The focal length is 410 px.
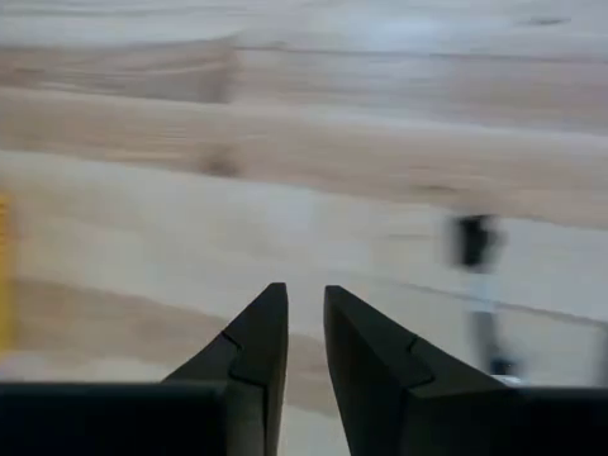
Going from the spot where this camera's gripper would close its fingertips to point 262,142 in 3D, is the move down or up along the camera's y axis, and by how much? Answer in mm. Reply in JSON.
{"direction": "up", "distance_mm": 70}

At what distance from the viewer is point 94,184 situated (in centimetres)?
26.9

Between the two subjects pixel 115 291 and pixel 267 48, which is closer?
pixel 267 48

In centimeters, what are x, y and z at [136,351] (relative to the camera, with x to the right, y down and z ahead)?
(-11.8, 8.6, 27.7)

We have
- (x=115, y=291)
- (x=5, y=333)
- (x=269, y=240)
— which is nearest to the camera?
(x=269, y=240)

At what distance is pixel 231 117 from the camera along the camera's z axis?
0.243 m

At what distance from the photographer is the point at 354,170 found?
0.231 meters

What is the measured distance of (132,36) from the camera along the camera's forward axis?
25.1cm

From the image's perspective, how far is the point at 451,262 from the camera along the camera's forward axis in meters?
0.225

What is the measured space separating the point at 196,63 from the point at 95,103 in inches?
3.06

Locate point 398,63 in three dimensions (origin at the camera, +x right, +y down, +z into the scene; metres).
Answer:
(0.049, -0.086, 0.219)

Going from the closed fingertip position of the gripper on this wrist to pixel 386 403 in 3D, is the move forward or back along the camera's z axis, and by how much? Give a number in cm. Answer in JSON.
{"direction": "back", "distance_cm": 4.3}

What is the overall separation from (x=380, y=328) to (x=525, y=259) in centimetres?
16.9

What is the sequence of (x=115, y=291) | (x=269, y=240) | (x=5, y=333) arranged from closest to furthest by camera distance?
1. (x=269, y=240)
2. (x=115, y=291)
3. (x=5, y=333)

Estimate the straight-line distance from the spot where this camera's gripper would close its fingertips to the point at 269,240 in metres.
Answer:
0.139

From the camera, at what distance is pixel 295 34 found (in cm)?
22.9

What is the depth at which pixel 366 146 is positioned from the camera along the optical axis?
8.96 inches

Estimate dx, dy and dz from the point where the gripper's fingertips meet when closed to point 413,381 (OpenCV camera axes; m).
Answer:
(0.015, 0.003, -0.049)

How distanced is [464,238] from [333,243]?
6.9cm

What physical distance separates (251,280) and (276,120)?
97mm

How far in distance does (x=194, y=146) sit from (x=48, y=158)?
0.116 m

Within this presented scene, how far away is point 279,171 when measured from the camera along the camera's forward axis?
240 millimetres

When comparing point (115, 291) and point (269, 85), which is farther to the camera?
point (115, 291)

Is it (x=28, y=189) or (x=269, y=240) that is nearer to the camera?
(x=269, y=240)

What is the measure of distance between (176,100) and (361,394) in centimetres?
22.3

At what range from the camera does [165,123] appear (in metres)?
0.253

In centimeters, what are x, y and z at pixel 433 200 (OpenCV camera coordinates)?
(6.8, -1.4, 22.4)
